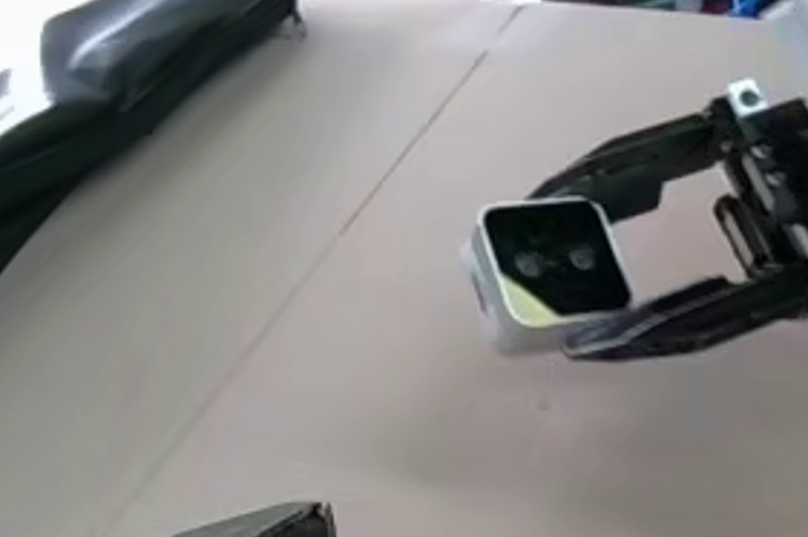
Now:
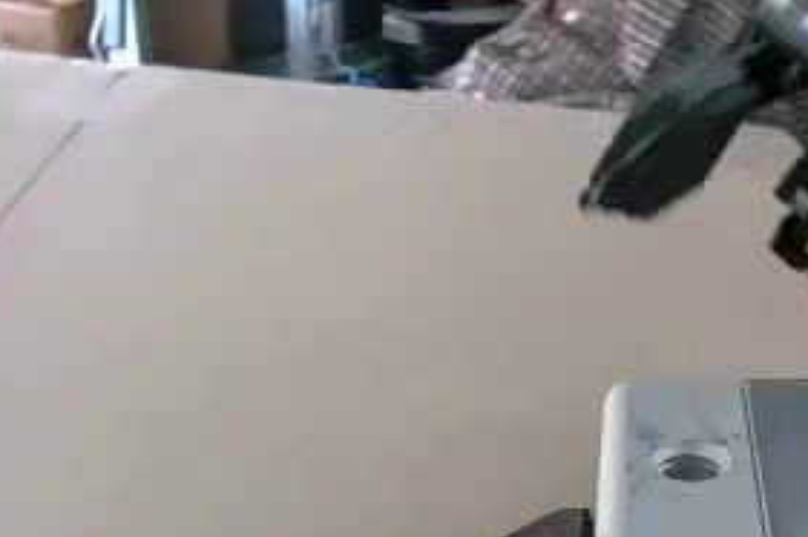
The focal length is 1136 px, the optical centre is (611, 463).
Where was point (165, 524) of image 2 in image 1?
[520, 383]
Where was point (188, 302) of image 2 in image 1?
hidden
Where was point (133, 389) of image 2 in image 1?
hidden
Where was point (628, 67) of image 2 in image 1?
out of view
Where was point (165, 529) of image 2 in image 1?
[519, 387]
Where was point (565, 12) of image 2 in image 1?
out of view
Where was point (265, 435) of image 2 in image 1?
hidden
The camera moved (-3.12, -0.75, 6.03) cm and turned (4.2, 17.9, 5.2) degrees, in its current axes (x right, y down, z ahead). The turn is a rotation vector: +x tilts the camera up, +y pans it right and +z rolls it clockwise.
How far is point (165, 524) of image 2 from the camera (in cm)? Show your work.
In image 1: (520, 383)
Lens distortion: small
Corrected for the turn = (520, 383) rotated by (-4.2, -17.9, -5.2) degrees = (138, 490)
Parallax in y = 490 - 524 = -34 px
Pixels from centre = 490 - 463 = 27 px
Depth = (focal length · move down - pixels from centre · move ahead) / parallax = (1136 · (-0.75) - 27 · 6.03) / (-34) = (-852 - 162.81) / (-34) = -1014.81 / (-34) = 29.8 cm
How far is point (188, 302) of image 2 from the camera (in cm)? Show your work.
In image 1: hidden, so can't triangulate
Depth by eye ≈ 39.2 cm
